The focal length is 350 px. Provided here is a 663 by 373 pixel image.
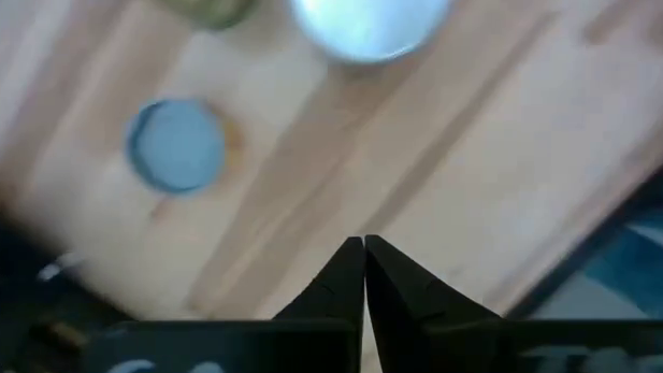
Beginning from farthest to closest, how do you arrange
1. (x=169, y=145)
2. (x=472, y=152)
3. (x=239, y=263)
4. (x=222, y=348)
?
1. (x=239, y=263)
2. (x=472, y=152)
3. (x=169, y=145)
4. (x=222, y=348)

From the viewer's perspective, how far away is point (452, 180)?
0.262 meters

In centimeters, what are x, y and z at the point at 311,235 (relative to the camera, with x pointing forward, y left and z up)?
(27.3, 1.6, -3.9)

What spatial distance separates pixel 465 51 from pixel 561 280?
0.201 meters

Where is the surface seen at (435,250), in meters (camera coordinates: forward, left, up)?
(0.276, -0.083, -0.051)

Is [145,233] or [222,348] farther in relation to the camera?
[145,233]

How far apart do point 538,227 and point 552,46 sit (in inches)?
5.24

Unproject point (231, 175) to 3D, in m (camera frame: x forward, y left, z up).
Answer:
(0.262, 0.075, 0.008)

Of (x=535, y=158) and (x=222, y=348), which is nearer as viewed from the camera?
(x=222, y=348)

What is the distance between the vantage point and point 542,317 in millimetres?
292

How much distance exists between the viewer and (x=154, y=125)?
0.750 feet

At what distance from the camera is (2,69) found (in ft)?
0.800

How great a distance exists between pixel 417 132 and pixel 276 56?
11.4 centimetres

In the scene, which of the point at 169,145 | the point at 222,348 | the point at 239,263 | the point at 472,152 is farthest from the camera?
the point at 239,263

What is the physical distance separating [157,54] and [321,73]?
11.5 centimetres

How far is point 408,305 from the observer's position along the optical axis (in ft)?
0.209

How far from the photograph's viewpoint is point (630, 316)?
0.957ft

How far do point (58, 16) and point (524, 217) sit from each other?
0.366m

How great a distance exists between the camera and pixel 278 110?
25.1 cm

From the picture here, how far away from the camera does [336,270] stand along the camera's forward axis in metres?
0.079

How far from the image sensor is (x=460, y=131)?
25.4cm

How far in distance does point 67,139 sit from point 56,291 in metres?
0.123

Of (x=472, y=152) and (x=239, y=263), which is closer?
(x=472, y=152)
